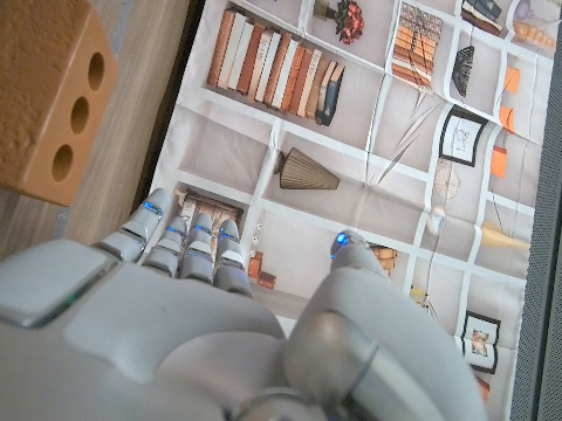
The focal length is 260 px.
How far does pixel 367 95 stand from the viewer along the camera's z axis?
1.868 feet

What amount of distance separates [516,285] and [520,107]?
386 mm

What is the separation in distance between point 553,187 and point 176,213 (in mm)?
1581

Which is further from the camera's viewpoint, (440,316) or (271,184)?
(440,316)

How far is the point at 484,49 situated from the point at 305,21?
445mm

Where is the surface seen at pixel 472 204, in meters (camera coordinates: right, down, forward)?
(0.415, -0.012, 0.637)

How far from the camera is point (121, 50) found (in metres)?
0.25

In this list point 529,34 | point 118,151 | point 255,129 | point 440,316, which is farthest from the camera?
point 529,34

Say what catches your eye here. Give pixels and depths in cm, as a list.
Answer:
- block (24, 99): 11.0 cm

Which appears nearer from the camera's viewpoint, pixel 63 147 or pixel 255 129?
pixel 63 147

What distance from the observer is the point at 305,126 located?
52.3 cm

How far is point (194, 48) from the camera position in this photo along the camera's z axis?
1.498 feet

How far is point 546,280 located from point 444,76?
108.0cm

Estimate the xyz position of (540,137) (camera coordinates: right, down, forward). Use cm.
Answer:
(60.3, -15.9, 70.8)

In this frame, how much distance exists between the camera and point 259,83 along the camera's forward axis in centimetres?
49.7

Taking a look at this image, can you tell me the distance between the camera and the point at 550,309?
3.909 feet

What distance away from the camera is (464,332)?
1.999 ft

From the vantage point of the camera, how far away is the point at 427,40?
63.2 centimetres
